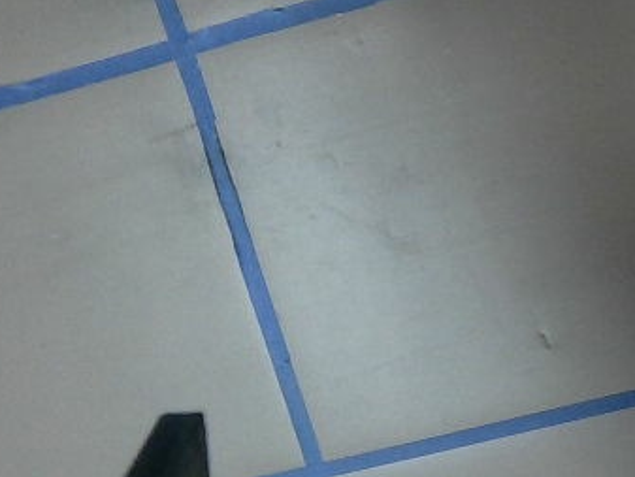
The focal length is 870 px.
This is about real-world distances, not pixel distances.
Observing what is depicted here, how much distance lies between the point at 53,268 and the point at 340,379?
5.59 inches

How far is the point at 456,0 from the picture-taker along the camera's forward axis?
0.367 meters

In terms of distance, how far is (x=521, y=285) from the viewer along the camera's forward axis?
0.403 metres

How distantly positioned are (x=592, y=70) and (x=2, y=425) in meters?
0.322

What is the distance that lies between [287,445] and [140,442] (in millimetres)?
71

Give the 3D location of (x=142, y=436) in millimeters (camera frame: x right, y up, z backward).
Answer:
(-84, -96, -437)

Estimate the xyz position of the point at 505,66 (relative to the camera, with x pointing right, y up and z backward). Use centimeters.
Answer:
(8.2, 7.5, -37.4)

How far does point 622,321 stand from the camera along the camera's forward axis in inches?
15.96

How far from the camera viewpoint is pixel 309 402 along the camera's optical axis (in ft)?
1.401

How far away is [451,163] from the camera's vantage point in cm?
38.8

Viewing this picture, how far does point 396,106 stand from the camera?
1.254 feet

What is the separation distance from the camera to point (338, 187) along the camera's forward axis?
15.53 inches

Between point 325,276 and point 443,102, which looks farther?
point 325,276

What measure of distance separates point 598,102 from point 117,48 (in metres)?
0.211

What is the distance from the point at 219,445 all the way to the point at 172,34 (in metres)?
0.198

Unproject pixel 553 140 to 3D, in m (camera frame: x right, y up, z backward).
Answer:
(0.106, 0.044, -0.382)

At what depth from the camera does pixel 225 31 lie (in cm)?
37.7

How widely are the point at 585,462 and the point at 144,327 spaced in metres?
0.225

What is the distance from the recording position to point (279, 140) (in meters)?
0.390

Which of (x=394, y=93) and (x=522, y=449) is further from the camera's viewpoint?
(x=522, y=449)

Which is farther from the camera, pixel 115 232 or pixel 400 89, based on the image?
pixel 115 232
